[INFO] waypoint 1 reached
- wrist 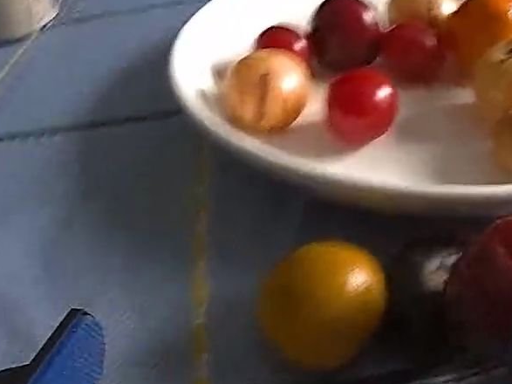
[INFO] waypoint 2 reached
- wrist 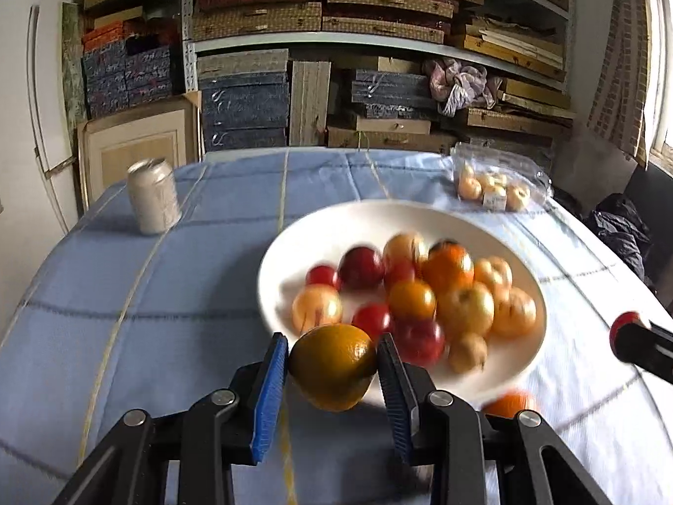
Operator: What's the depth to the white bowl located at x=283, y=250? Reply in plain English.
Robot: The camera is 0.275 m from the white bowl located at x=283, y=250.
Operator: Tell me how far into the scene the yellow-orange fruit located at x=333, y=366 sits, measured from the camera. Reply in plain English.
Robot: Looks like 0.107 m.
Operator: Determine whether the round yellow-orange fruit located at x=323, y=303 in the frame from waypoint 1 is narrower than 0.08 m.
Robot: Yes.
